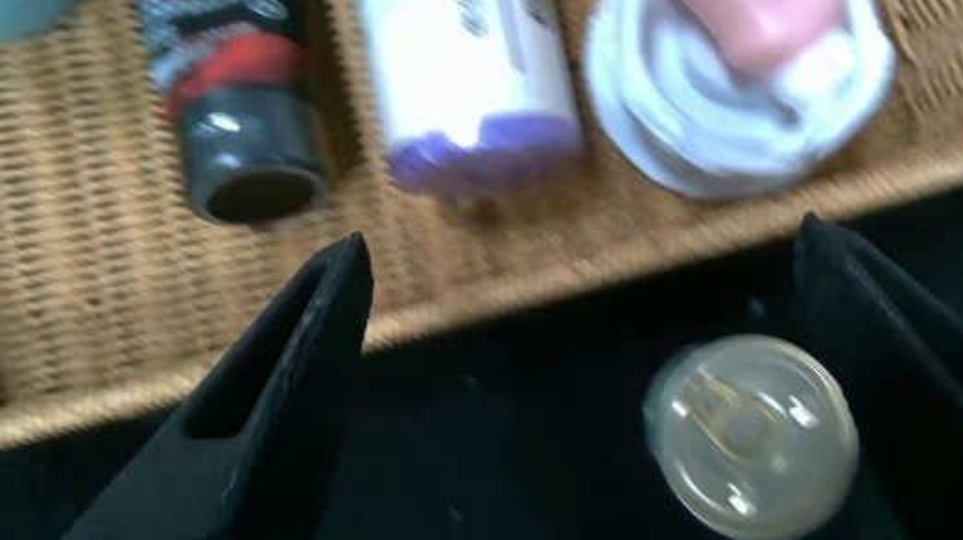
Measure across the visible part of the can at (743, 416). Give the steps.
Physical size ≈ 6.9 cm
Edges: (705, 345), (807, 536)
Size in pixels = sqrt((807 - 705)^2 + (536 - 345)^2) = 217 px
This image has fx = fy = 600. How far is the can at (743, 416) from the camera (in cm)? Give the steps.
Depth = focal length * physical size / size in pixels = 600 * 6.9 / 217 = 19.1 cm
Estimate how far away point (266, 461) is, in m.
0.075
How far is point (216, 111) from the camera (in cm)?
18.5
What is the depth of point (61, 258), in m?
0.226
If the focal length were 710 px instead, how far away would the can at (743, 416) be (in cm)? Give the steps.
Depth = focal length * physical size / size in pixels = 710 * 6.9 / 217 = 22.6 cm
